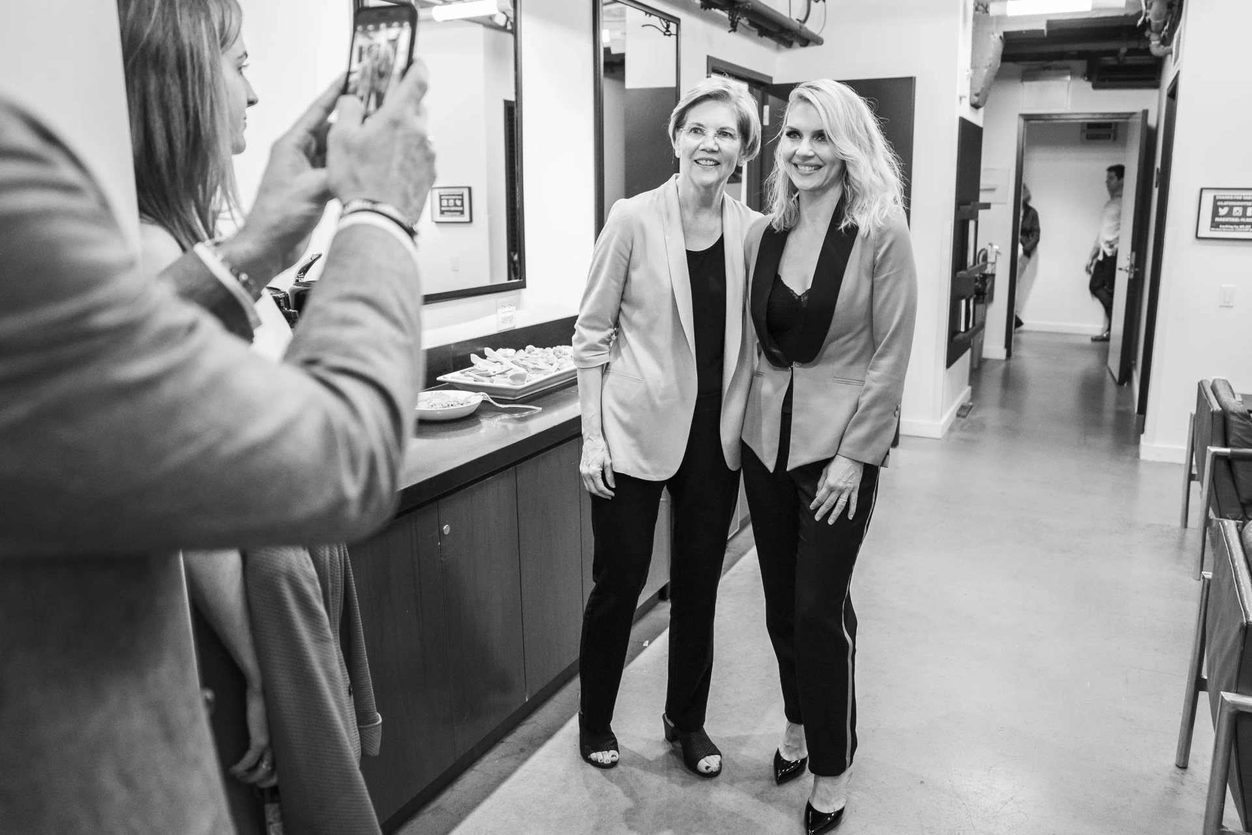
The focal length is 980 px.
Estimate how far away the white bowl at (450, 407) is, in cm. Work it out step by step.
Edge pixels: (416, 405), (481, 402)
True size ≈ 18.4 cm
Size in pixels = √((481 - 416)² + (405 - 402)²) = 65 px
Depth = focal length × true size / size in pixels = 980 × 18.4 / 65 = 277.4 cm
